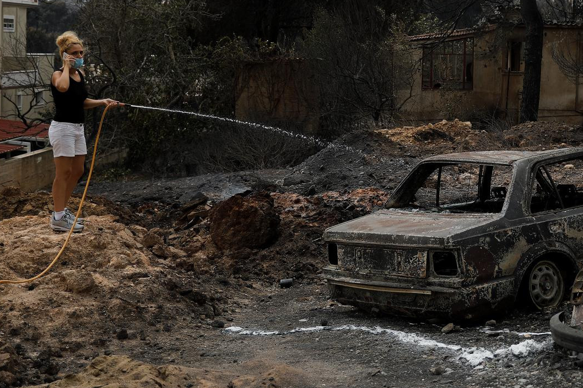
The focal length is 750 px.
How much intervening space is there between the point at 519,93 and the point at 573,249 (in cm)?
2421

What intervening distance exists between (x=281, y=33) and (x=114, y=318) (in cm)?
2749

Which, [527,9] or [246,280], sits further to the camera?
[527,9]

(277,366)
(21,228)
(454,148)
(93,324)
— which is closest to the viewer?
(277,366)

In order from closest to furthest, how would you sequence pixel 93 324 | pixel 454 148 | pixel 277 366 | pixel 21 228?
pixel 277 366 < pixel 93 324 < pixel 21 228 < pixel 454 148

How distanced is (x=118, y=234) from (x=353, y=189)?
5.98 metres

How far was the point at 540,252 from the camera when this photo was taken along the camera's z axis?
6597 mm

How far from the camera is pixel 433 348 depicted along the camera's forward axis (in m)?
6.07

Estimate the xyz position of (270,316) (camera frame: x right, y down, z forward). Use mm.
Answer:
(-226, 1307, 7990)

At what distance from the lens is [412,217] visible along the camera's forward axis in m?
7.21

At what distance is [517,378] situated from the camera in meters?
5.10

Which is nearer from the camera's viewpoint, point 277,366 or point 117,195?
point 277,366

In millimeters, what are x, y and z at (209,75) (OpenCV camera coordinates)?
(-3071, -4447, 28104)

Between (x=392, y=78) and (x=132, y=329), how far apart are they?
65.7 feet

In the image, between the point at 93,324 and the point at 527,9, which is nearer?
the point at 93,324

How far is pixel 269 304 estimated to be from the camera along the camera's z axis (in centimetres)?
862

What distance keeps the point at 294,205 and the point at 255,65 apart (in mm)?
16094

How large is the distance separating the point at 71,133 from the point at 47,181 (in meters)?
16.3

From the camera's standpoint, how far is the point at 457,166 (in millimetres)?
15620

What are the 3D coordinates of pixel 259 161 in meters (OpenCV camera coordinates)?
(-1.03, -1.04, 24.00)

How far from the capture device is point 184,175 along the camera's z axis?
89.0 feet

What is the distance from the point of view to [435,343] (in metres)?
6.20

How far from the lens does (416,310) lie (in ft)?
21.2
